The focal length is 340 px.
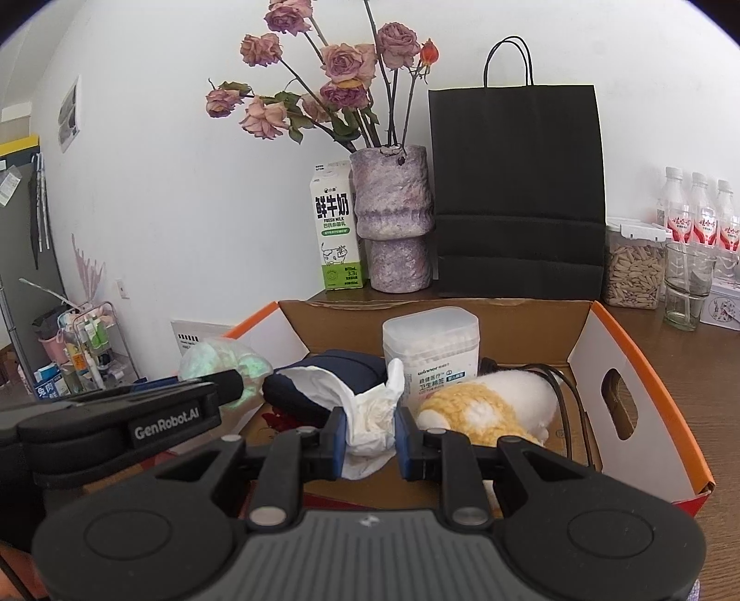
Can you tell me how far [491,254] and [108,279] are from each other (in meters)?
1.641

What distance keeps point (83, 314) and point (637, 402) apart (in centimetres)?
180.8

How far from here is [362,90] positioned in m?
0.382

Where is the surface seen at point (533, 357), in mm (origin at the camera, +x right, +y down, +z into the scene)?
(160, 23, 313)

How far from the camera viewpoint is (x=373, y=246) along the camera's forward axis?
1.861 ft

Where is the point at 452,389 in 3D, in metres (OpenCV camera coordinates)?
(0.049, 0.033, 0.200)

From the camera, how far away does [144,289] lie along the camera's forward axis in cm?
114.3

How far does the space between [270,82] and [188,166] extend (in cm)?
36.6

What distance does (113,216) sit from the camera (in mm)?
1071

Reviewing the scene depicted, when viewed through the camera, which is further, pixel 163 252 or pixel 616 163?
pixel 163 252

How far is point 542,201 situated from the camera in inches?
16.37

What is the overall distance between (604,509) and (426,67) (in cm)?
44.0

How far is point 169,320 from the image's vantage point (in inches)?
44.74

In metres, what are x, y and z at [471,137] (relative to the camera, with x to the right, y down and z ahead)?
(0.147, -0.286, 0.426)

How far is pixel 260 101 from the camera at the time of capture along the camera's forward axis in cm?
41.0

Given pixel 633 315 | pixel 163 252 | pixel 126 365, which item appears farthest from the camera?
pixel 126 365

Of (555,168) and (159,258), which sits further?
(159,258)

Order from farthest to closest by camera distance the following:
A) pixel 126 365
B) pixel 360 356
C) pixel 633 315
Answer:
1. pixel 126 365
2. pixel 633 315
3. pixel 360 356

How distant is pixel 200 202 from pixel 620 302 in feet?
3.289

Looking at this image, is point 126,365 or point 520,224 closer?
point 520,224

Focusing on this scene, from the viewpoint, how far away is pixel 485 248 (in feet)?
1.578

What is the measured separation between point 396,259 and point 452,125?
0.238 metres

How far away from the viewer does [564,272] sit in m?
0.438
